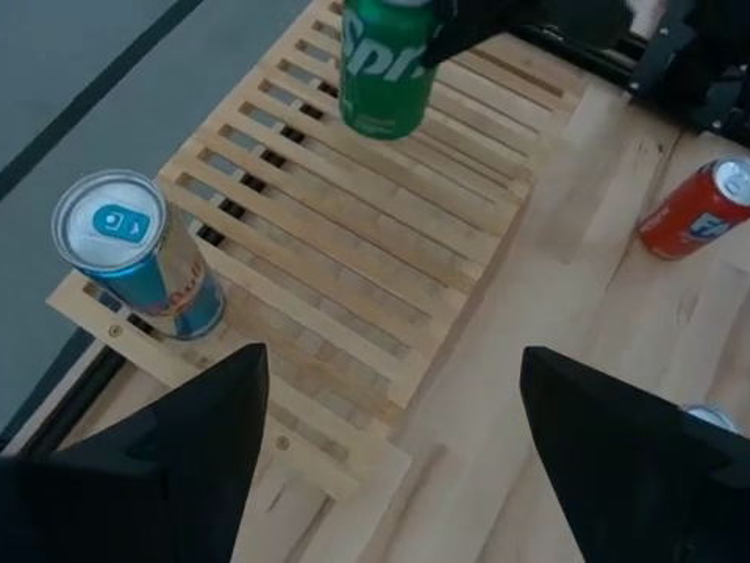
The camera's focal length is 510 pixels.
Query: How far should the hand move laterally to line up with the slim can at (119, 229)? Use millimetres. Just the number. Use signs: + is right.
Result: -120
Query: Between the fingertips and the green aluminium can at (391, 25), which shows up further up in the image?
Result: The green aluminium can at (391, 25)
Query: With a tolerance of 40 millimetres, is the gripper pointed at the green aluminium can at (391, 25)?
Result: No
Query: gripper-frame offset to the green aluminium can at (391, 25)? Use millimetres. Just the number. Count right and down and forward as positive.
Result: (6, -97, 220)
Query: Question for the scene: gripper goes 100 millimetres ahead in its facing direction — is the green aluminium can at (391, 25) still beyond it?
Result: Yes
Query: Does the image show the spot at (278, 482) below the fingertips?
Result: Yes
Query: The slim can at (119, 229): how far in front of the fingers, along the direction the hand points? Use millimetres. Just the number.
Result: 126
